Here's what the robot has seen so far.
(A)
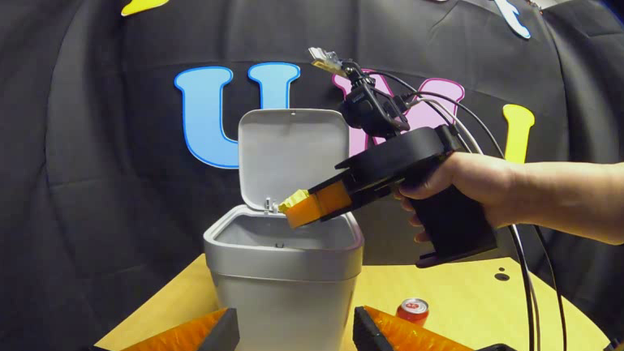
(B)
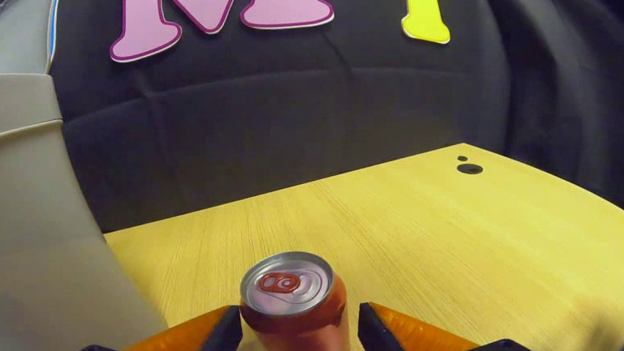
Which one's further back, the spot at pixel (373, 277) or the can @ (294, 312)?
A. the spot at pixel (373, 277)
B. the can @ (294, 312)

A

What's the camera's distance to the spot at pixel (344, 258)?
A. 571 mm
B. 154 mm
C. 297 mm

C

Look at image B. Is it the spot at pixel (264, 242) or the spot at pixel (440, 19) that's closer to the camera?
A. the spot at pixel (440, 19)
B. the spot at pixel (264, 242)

B

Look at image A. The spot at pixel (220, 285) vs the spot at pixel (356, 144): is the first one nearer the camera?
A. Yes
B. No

A

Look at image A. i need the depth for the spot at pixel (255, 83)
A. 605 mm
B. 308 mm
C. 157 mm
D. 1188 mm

A

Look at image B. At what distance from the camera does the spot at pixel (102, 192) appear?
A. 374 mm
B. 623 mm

A

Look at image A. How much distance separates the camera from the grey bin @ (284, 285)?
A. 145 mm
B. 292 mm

B

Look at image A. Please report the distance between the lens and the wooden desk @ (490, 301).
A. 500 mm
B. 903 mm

A

